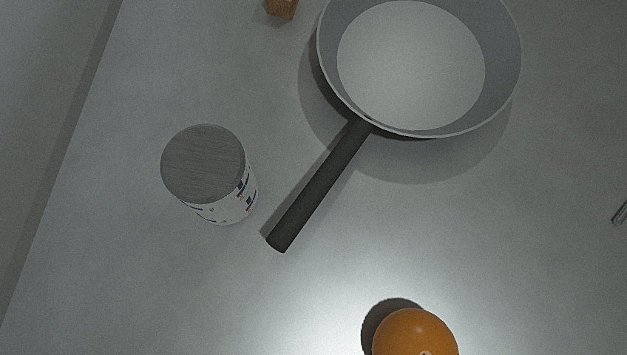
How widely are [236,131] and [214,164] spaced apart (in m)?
0.135

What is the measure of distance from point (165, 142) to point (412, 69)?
0.311 meters

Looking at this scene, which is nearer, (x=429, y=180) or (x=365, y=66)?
(x=429, y=180)

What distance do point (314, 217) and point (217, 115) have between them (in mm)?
170

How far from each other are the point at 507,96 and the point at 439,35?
126mm

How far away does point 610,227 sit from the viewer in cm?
44.9

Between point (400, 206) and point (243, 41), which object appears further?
point (243, 41)

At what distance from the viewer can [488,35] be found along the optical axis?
1.636 feet

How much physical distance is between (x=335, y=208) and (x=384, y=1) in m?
0.284

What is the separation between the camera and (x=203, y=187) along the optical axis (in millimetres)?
338

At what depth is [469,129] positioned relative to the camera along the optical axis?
431 mm

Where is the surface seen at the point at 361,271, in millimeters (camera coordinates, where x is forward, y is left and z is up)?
(429, -52, -101)

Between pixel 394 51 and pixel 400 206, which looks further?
pixel 394 51

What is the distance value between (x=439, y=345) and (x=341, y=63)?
0.332m

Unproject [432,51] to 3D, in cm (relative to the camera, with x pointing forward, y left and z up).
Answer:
(50.5, -15.1, 15.9)

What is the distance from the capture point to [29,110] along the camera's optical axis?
48.5 centimetres

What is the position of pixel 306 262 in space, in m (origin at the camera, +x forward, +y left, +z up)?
(0.430, 0.008, -0.092)

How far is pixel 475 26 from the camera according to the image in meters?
0.510

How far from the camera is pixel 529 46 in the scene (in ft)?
1.692

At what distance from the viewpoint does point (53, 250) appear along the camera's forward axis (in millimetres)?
427

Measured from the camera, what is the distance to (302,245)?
0.435 metres
